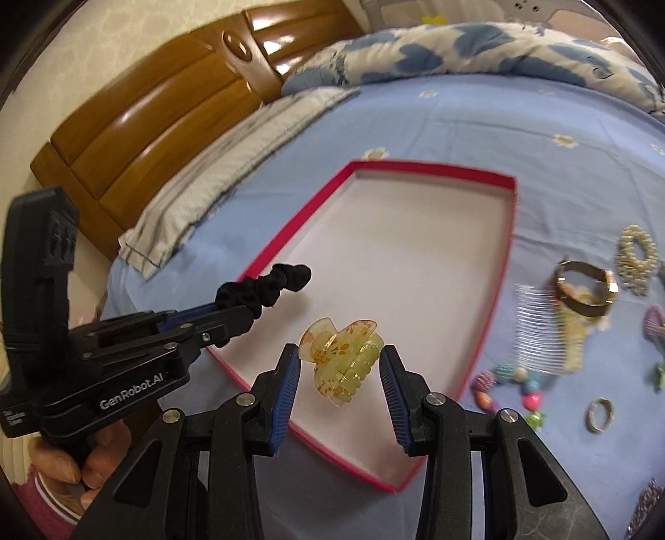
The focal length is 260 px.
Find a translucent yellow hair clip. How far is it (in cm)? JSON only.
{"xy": [345, 355], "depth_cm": 11.6}
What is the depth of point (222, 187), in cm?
46.6
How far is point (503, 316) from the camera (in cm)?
15.7
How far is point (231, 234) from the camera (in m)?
0.367
